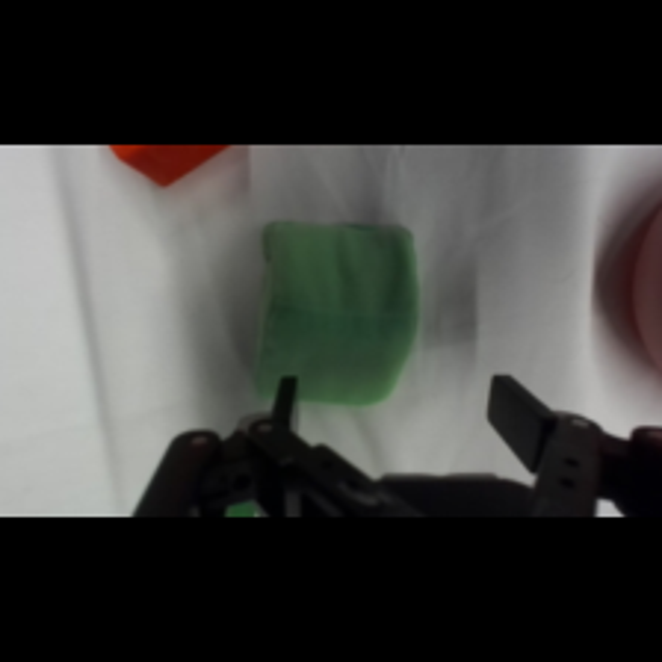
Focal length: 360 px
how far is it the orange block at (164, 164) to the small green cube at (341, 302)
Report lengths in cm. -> about 10.3 centimeters
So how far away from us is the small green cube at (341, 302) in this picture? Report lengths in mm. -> about 165 millimeters
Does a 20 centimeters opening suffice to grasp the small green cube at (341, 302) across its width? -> yep
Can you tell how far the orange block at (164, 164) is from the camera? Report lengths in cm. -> about 16.4 centimeters
